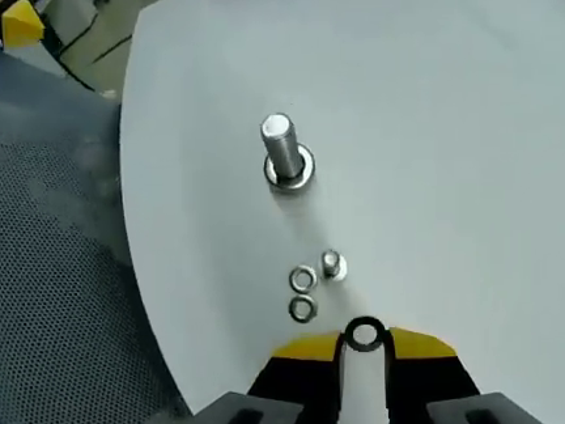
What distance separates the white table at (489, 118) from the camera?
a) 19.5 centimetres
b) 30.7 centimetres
a
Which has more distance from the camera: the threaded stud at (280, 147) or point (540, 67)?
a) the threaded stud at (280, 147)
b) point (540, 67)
b
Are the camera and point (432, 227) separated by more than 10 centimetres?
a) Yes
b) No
a
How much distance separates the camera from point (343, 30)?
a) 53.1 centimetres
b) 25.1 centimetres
b
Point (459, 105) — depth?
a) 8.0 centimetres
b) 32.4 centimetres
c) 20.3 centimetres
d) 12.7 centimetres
c
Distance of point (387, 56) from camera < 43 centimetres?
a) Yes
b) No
a
